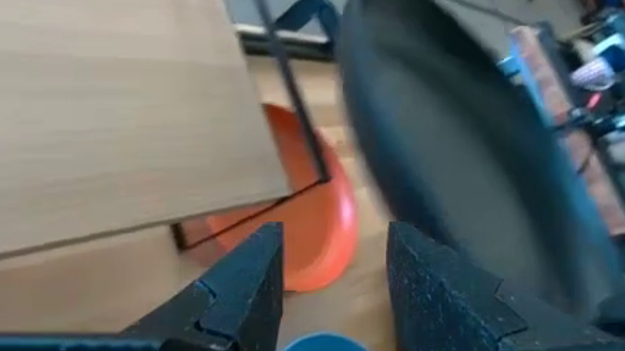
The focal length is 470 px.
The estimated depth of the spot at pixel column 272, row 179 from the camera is 29.2 centimeters.
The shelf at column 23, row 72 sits 20.9 centimeters from the camera.
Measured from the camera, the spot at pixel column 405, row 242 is 9.3 centimeters away.
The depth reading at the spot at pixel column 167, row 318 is 6.2 centimeters.
